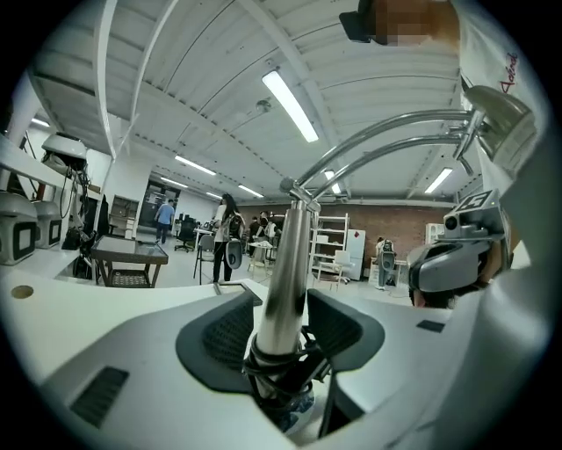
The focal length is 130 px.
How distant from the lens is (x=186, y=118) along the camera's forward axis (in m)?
1.639

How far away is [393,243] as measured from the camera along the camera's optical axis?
3.355 m

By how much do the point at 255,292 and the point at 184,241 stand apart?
14.792ft

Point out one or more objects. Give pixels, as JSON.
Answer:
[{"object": "black cable", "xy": [279, 369]}]

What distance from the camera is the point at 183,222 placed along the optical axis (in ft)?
12.764

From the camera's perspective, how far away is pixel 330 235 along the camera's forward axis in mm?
4357

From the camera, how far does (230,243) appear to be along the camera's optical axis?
1856 mm

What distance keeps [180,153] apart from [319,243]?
5.236 metres

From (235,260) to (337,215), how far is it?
3832 mm

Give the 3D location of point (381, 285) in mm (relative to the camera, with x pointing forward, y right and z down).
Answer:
(2648, 2564, 1569)

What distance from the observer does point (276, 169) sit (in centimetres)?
365.1

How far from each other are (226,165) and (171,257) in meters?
2.973

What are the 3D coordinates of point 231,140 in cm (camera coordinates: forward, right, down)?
(243.0, -99.5, -172.8)

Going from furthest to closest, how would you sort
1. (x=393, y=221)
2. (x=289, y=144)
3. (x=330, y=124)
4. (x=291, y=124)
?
1. (x=393, y=221)
2. (x=289, y=144)
3. (x=291, y=124)
4. (x=330, y=124)

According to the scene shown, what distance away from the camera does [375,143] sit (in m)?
1.911

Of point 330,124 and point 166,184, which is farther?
point 166,184

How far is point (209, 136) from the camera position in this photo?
2404mm

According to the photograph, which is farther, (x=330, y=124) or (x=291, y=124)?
(x=291, y=124)
